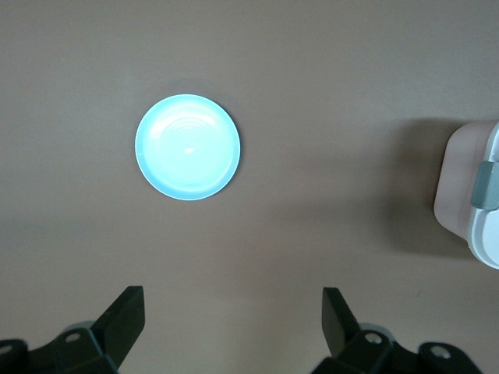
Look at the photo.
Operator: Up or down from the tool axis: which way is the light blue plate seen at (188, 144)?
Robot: up
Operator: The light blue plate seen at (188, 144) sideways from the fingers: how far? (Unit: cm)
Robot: left 10.5 centimeters
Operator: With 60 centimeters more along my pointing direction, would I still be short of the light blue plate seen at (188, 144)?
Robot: no
